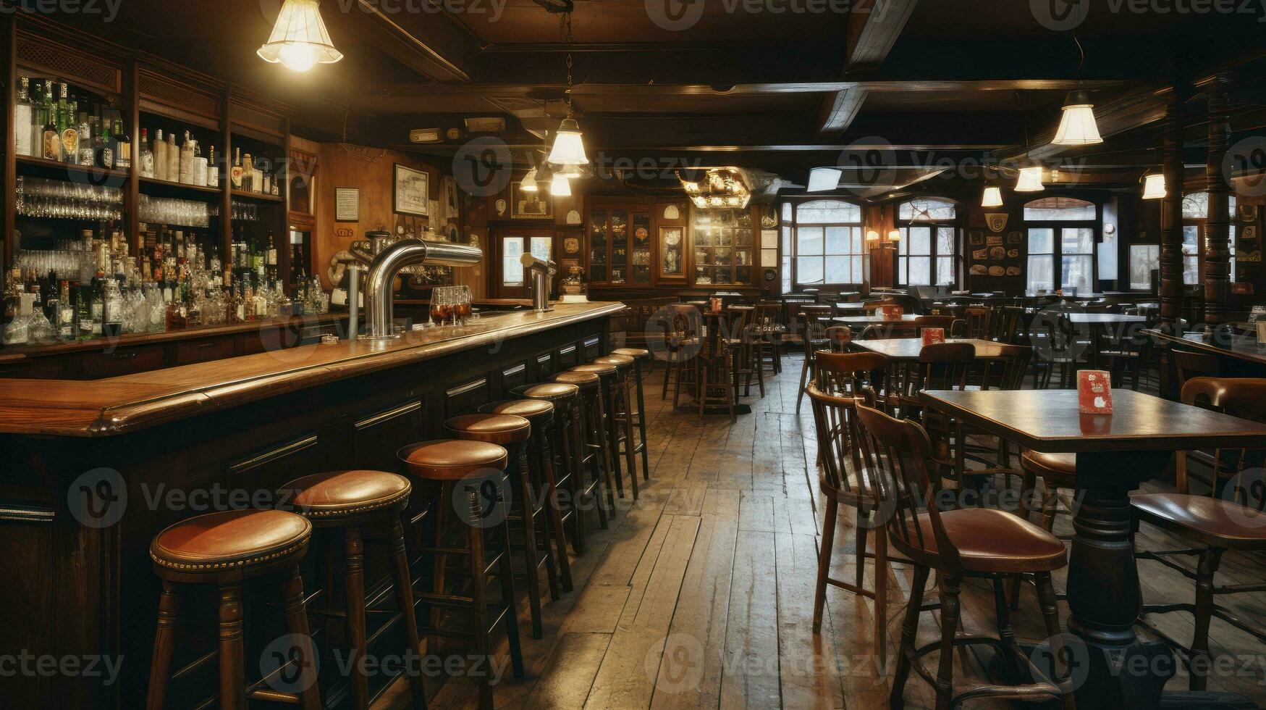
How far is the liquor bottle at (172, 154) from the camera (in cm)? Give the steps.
Edge pixels: (173, 134), (173, 181)
Actual span ≈ 29.5 cm
Span in the image = 181 − 134 = 47 px
Focal length ≈ 760 px
Depth = focal length × actual span / span in the image = 760 × 29.5 / 47 = 477.0 cm
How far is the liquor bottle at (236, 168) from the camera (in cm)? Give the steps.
Edge pixels: (236, 147), (236, 189)
Actual span ≈ 29.8 cm
Span in the image = 189 − 147 = 42 px
Depth = focal length × actual span / span in the image = 760 × 29.8 / 42 = 539.2 cm
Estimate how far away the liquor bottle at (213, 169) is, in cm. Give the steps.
Edge pixels: (213, 146), (212, 187)
Actual span ≈ 27.6 cm
Span in the image = √((213 − 212)² + (187 − 146)²) = 41 px
Depth = focal length × actual span / span in the image = 760 × 27.6 / 41 = 511.6 cm
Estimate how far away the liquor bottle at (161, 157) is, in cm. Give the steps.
Edge pixels: (160, 129), (161, 179)
Actual span ≈ 30.6 cm
Span in the image = √((161 − 160)² + (179 − 129)²) = 50 px
Depth = focal length × actual span / span in the image = 760 × 30.6 / 50 = 465.1 cm
